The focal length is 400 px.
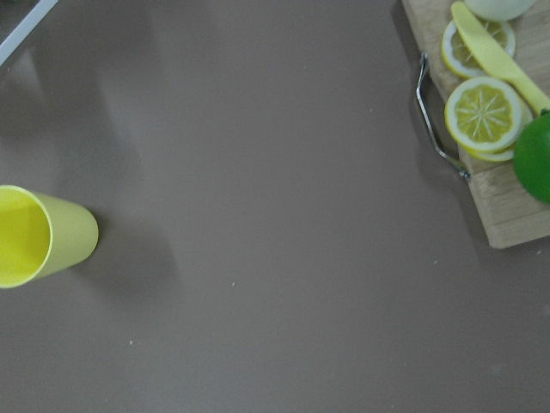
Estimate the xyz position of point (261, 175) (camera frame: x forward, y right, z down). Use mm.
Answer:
(356, -12, -29)

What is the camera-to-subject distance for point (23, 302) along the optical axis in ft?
1.226

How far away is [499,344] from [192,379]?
26.2cm

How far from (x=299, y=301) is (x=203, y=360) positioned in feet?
0.329

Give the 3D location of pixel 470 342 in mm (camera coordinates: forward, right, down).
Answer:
(332, 162, 111)

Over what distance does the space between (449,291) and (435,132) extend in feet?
0.444

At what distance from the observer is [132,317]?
14.25 inches

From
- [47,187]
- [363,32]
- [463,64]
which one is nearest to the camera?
[463,64]

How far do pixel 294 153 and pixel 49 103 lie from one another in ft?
0.787

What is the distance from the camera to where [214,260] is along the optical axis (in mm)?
357

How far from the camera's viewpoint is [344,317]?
1.126 feet

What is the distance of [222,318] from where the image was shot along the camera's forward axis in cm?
35.4

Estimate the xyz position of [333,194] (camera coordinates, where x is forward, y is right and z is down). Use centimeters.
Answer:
(34.9, 5.1, -1.3)

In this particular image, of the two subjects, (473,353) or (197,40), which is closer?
(473,353)

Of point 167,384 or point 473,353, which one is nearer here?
point 473,353

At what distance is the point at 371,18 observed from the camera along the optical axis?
1.160ft

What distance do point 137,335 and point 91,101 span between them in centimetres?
22.1

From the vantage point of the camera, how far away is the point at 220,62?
366mm

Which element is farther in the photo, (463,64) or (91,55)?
(91,55)

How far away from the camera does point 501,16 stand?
12.22 inches

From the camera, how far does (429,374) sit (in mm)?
334

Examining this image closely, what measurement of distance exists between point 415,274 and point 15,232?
1.116 ft

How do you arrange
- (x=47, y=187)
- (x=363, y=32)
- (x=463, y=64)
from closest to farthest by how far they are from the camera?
(x=463, y=64), (x=363, y=32), (x=47, y=187)
